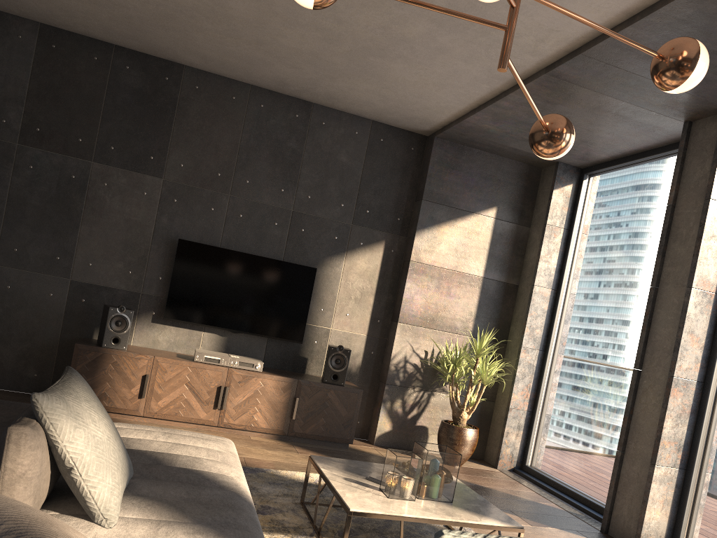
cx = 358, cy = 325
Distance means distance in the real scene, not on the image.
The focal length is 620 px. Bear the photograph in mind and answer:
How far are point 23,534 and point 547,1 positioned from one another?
6.84ft

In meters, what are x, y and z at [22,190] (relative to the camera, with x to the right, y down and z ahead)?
(-2.80, -1.12, 5.14)

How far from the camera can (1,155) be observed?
16.7 feet

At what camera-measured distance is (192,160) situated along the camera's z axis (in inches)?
216

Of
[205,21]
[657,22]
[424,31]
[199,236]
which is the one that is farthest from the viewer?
[199,236]

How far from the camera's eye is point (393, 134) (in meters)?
5.98

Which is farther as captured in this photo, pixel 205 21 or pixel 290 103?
pixel 290 103

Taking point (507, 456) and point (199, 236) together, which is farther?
point (507, 456)

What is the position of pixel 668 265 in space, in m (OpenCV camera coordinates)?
(2.19, -0.42, 4.36)

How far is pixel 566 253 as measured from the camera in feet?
19.5

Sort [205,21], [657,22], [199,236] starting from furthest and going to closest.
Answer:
[199,236] > [205,21] > [657,22]

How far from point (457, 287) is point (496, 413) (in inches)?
52.4

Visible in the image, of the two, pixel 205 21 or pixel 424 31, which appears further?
pixel 205 21

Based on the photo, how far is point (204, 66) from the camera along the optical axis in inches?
212

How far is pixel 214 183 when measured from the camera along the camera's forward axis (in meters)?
5.56

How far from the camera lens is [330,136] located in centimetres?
581

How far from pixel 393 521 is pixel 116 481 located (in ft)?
6.70

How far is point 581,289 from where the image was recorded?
570 centimetres

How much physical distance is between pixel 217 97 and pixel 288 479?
3439mm

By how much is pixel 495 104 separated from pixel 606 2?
62.3 inches

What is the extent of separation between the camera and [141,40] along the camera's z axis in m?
5.06

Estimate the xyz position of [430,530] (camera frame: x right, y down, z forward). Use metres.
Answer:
(0.43, 1.22, 3.69)

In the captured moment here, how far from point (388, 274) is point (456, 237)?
0.76 m
